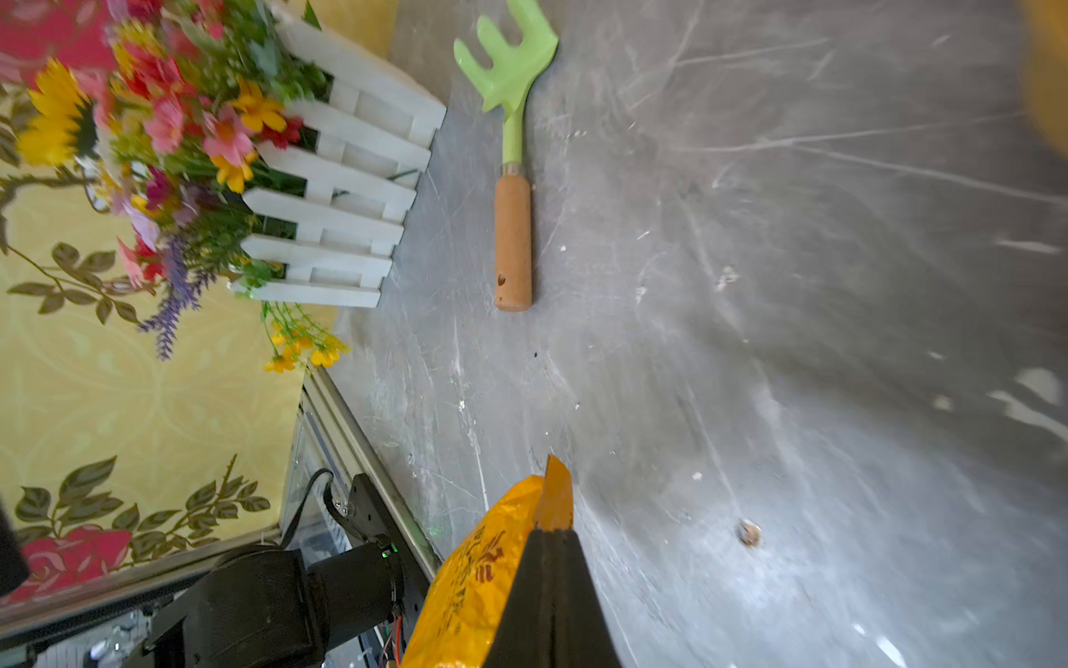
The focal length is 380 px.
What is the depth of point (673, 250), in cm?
18.8
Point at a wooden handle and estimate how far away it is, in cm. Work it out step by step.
Pixel: (513, 186)
Edges: (513, 173), (513, 311)
Size in the image = 311 - 173 = 138 px
True size ≈ 8.4 cm
Distance = focal length * true size / size in the image = 380 * 8.4 / 138 = 23.1 cm
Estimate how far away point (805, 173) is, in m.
0.153
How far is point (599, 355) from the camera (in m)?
0.214
